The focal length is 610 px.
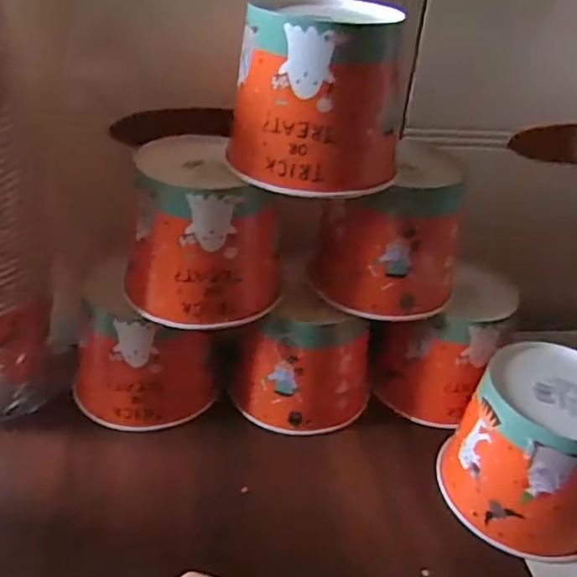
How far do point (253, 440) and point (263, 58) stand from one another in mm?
376

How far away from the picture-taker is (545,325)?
0.810 m

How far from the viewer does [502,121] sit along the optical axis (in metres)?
0.775

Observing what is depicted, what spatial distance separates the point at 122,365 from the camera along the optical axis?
0.612 m

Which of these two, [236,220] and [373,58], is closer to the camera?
[373,58]

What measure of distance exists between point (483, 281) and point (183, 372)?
1.169ft

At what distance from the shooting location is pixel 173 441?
633 mm

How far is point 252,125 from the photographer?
52.1cm

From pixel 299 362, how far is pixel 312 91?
0.270 meters

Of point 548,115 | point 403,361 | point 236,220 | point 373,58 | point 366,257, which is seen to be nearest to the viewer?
point 373,58

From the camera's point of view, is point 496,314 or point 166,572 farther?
point 496,314

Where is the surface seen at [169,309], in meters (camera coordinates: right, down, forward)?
(-0.110, 0.020, 0.570)

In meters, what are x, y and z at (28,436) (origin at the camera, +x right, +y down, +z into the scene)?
(-0.267, 0.152, 0.628)

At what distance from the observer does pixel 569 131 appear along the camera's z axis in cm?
72.9

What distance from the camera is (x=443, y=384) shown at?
662 mm

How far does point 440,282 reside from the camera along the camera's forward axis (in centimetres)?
61.7

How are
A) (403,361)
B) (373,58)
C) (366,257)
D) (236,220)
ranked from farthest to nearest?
1. (403,361)
2. (366,257)
3. (236,220)
4. (373,58)

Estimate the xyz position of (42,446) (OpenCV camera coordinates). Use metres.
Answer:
(-0.249, 0.160, 0.619)

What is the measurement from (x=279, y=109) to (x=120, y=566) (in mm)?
415

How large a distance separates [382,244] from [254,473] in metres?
0.262

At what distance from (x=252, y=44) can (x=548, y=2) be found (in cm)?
43.2

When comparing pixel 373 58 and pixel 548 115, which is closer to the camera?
pixel 373 58

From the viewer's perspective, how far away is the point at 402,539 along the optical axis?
0.566 metres
